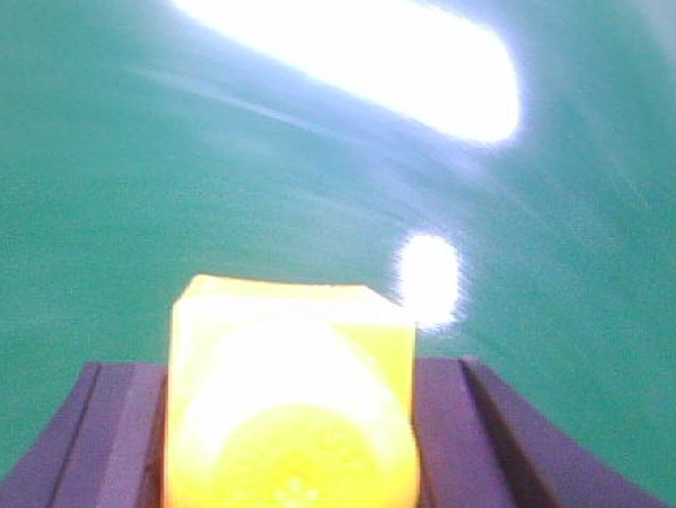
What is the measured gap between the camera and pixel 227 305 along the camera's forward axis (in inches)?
3.94

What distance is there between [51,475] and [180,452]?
0.014 metres

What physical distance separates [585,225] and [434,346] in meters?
0.086

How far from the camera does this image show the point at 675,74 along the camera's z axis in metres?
0.370

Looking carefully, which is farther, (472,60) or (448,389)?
(472,60)

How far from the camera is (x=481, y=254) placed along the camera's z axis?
0.333 metres

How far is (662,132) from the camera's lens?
0.360 m

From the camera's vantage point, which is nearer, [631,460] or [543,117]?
[631,460]

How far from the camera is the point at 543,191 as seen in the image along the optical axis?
345 millimetres

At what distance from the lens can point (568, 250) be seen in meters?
0.337

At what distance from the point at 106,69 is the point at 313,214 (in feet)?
0.373

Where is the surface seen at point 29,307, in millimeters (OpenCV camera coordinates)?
(-122, 21, 301)

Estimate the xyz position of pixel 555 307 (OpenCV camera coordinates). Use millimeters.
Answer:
(89, 22, 329)

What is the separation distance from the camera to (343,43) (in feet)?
1.170

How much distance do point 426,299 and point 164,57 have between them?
0.517 ft

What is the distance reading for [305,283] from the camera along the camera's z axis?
0.320 metres

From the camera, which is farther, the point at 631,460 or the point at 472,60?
the point at 472,60

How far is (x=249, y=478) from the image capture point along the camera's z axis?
8.6 cm

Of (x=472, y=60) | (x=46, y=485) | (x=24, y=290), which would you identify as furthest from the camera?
(x=472, y=60)

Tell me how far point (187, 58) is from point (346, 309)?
0.882 feet

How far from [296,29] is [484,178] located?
110 millimetres

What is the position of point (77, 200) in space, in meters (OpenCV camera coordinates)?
(-0.108, -0.022, 0.316)

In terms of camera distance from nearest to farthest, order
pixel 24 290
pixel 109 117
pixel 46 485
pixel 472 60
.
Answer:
pixel 46 485 < pixel 24 290 < pixel 109 117 < pixel 472 60
